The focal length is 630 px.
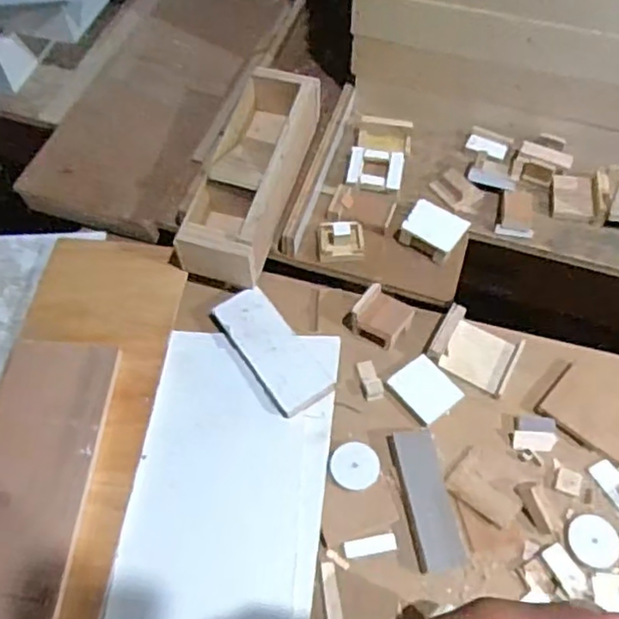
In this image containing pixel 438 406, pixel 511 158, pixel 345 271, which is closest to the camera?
pixel 438 406

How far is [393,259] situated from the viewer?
2.869ft

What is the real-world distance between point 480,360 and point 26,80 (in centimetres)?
83.3

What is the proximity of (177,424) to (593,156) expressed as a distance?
28.84 inches

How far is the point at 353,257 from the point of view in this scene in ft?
2.854

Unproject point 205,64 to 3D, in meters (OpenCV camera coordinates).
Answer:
(-0.178, -0.421, 1.080)

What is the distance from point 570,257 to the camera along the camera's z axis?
35.01 inches

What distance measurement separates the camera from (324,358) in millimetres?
778

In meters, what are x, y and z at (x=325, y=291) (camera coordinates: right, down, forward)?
(0.022, -0.024, 0.871)

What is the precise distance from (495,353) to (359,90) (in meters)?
0.467

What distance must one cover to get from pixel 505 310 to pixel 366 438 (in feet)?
1.079

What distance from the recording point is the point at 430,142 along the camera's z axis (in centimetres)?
102.0

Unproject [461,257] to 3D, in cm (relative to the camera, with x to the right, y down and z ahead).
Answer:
(21.4, -7.3, 88.6)

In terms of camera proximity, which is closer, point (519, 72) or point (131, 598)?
point (131, 598)

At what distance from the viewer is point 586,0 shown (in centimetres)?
79.3

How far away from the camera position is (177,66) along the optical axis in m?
1.069

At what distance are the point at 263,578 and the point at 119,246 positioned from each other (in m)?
0.466

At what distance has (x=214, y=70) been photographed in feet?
3.538

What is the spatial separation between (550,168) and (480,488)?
49.8cm

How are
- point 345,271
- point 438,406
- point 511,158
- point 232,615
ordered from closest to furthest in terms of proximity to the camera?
1. point 232,615
2. point 438,406
3. point 345,271
4. point 511,158

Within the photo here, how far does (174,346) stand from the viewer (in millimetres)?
806

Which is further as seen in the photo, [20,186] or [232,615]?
[20,186]
